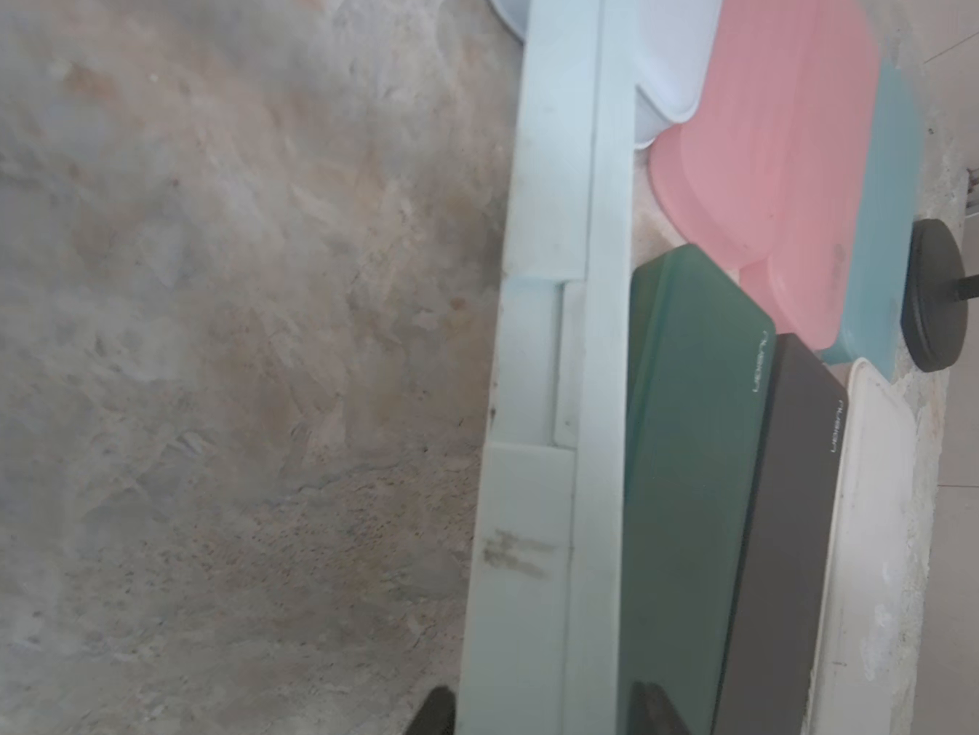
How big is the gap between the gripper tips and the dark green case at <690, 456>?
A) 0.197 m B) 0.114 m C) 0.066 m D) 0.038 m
B
